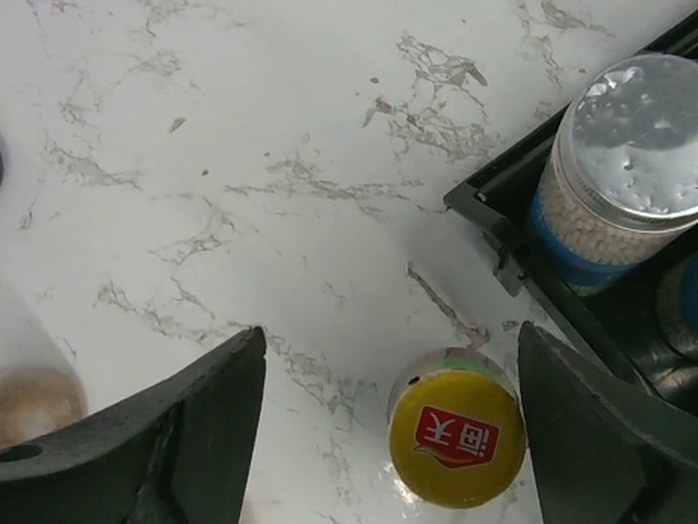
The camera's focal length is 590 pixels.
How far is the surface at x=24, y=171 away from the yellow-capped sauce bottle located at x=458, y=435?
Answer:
Roughly 35.8 centimeters in a straight line.
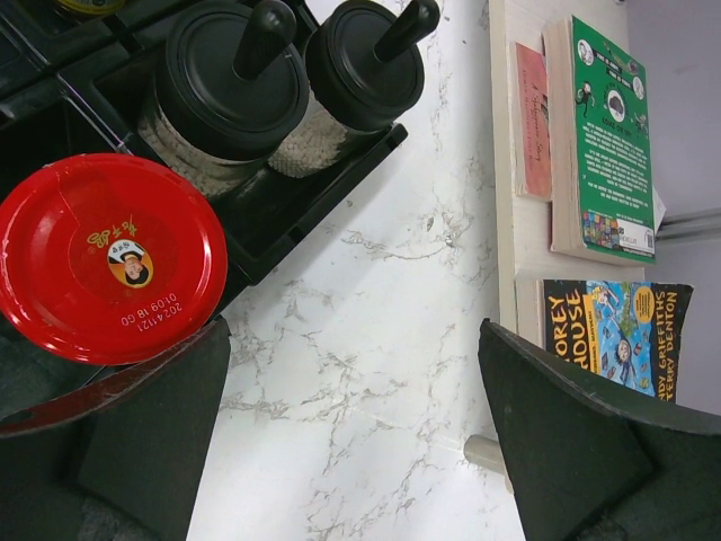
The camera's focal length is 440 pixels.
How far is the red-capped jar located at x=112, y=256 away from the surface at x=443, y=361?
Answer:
Roughly 29.7 centimeters in a straight line.
